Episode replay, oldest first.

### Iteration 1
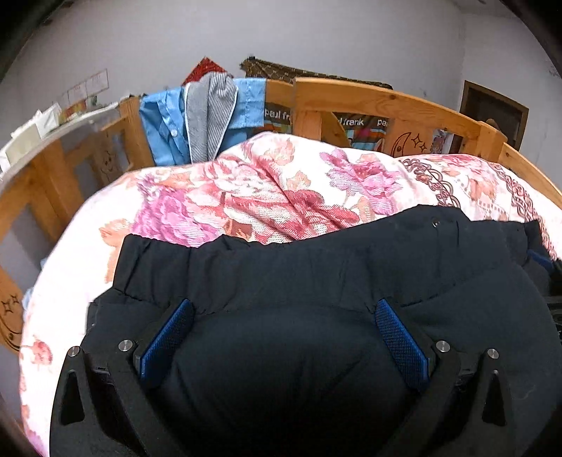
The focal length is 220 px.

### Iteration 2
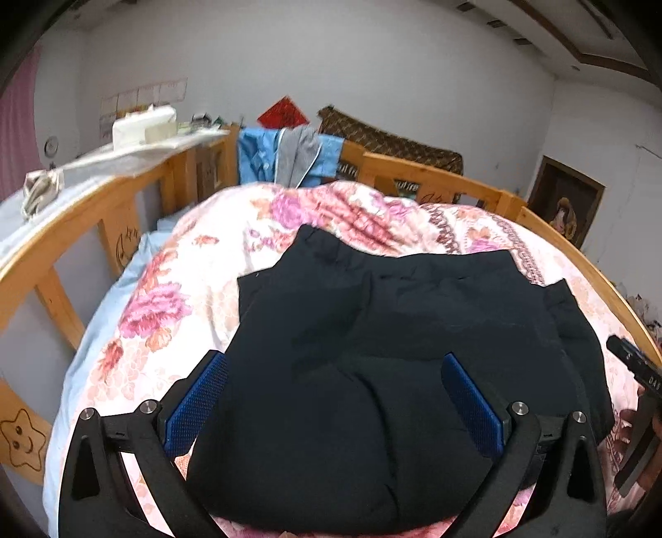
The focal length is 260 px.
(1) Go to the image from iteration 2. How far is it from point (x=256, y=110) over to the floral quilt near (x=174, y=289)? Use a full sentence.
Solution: Measured point to point, point (x=256, y=110) and the floral quilt near (x=174, y=289) are 196.3 cm apart.
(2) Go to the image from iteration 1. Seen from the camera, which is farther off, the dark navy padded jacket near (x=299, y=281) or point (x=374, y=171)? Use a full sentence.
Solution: Ranking the dark navy padded jacket near (x=299, y=281) and point (x=374, y=171) by depth, the farther comes out as point (x=374, y=171).
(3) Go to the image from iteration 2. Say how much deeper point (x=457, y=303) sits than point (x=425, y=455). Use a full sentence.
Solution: Seen from the camera, point (x=457, y=303) lies further off than point (x=425, y=455) by about 8.3 cm.
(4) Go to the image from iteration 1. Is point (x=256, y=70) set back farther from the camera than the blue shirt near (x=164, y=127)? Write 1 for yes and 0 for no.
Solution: 1
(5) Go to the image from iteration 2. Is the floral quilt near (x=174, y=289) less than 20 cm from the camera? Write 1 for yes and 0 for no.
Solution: 0
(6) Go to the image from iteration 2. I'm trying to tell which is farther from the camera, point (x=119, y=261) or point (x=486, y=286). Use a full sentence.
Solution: Comparing point (x=486, y=286) and point (x=119, y=261), the more distant object is point (x=119, y=261).
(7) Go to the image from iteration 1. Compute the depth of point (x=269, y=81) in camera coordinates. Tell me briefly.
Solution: The camera sees point (x=269, y=81) at a depth of 53.4 cm.
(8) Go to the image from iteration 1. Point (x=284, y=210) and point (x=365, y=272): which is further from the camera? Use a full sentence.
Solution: Between point (x=284, y=210) and point (x=365, y=272), the object deeper in the scene is point (x=284, y=210).
